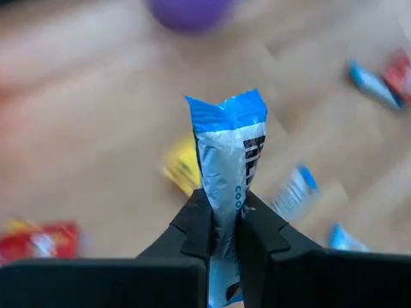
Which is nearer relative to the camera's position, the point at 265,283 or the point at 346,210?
the point at 265,283

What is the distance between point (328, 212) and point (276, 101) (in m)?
0.156

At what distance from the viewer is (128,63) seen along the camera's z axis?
315mm

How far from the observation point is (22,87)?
27.8cm

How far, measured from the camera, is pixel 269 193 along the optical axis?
1.106 feet

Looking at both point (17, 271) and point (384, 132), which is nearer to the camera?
point (17, 271)

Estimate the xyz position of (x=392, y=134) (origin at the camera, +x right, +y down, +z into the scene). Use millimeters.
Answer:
(271, -28, 410)

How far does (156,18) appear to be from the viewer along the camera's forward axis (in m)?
0.333

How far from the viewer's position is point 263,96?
14.13 inches

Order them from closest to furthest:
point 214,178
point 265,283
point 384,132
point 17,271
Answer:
1. point 17,271
2. point 265,283
3. point 214,178
4. point 384,132

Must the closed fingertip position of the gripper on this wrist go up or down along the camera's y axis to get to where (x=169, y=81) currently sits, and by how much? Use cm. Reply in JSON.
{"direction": "up", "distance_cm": 10.5}

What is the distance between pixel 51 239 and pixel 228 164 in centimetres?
23.9

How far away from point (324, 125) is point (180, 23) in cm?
22.8

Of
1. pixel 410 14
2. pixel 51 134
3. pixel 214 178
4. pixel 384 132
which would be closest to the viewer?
pixel 214 178

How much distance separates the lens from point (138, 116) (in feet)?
1.011

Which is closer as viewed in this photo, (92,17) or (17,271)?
(17,271)

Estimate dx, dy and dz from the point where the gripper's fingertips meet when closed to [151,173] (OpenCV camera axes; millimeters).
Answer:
(-65, 2, 191)

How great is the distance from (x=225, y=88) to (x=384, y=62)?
0.269 m

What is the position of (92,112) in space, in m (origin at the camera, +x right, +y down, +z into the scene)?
(-0.123, -0.045, 0.294)

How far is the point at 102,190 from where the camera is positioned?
283 millimetres

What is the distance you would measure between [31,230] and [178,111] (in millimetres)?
193

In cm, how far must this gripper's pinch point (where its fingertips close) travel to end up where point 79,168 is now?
21.8

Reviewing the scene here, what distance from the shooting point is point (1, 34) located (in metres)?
0.280

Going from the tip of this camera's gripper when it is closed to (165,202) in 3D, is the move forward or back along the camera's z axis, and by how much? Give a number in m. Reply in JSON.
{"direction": "forward", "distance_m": 0.190}

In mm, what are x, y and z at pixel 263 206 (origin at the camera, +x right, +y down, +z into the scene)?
(18, 16, 88)

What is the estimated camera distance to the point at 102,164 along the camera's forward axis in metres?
0.288

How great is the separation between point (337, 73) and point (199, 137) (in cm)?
38.7
